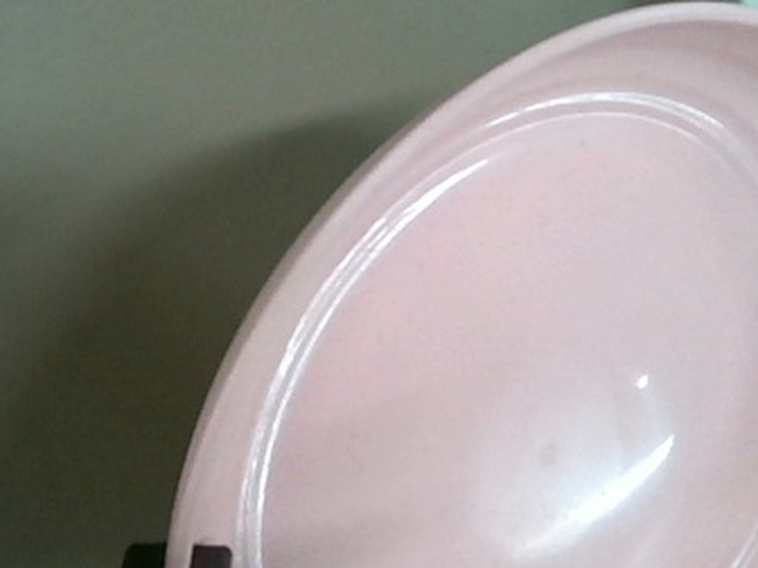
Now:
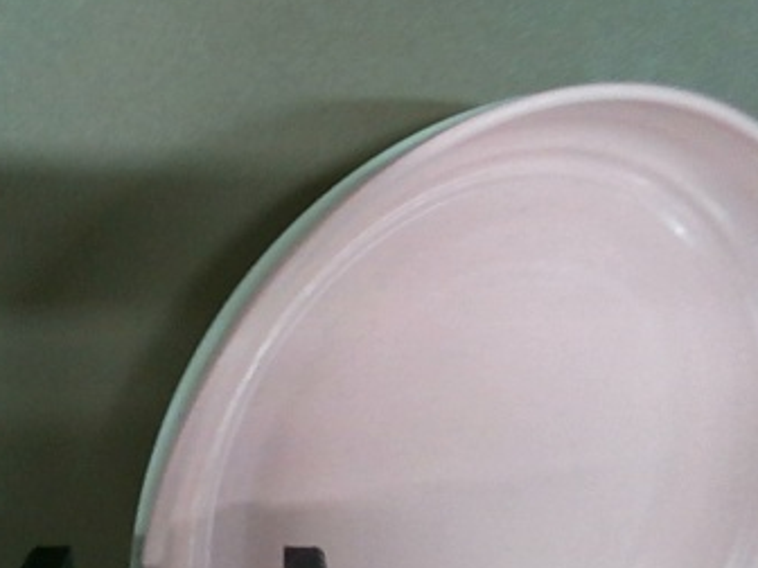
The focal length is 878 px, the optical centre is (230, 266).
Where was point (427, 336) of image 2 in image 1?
out of view
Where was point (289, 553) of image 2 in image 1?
on the gripper
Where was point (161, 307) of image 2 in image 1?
out of view
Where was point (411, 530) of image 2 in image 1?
out of view
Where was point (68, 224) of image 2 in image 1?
out of view
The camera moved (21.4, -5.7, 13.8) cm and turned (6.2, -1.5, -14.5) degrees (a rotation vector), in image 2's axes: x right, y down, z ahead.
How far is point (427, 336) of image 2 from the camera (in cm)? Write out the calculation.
In image 1: out of view, so can't triangulate
Estimated depth ≈ 19.6 cm
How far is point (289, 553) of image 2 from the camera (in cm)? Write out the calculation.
In image 1: it moves with the camera, so can't triangulate
Estimated depth ≈ 15.5 cm
